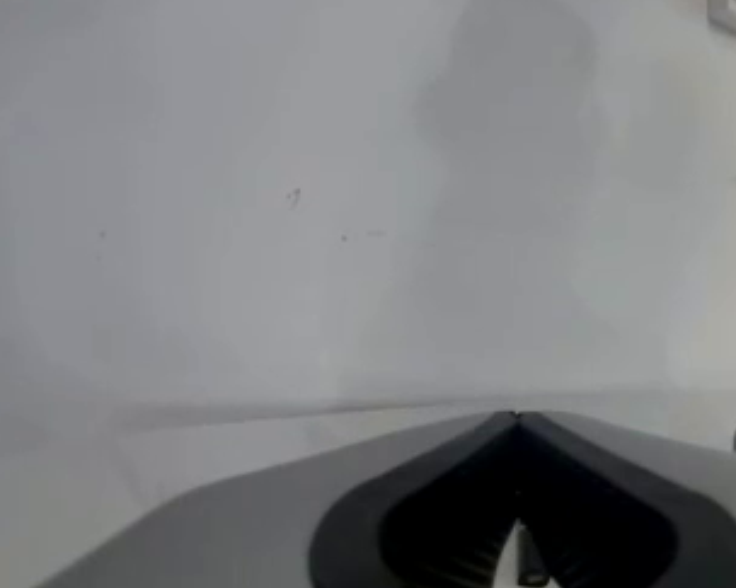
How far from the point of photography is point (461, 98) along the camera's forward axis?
325 mm

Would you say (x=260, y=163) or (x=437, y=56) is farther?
(x=260, y=163)

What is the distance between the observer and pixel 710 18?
242 millimetres

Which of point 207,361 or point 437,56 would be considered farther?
point 207,361

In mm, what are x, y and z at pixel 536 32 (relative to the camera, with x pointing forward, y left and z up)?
(292, -160, 276)

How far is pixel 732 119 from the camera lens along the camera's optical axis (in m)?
0.281

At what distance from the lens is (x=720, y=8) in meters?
0.219

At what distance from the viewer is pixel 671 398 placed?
36.7cm

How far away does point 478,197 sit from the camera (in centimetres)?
35.6

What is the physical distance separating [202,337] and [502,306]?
33.1 centimetres

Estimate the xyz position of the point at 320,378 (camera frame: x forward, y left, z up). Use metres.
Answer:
(0.418, 0.053, -0.093)

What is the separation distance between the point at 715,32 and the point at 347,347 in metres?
0.614

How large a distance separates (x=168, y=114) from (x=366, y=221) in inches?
9.33

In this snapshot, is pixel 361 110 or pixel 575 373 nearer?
pixel 361 110

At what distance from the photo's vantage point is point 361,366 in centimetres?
41.3

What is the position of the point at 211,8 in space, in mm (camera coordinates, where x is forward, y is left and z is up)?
(320, 183, 280)

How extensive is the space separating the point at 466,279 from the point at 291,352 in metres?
0.204

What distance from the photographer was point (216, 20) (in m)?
0.324

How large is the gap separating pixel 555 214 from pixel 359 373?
281 millimetres

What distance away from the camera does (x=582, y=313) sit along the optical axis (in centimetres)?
38.2

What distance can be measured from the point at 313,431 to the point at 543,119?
390 millimetres
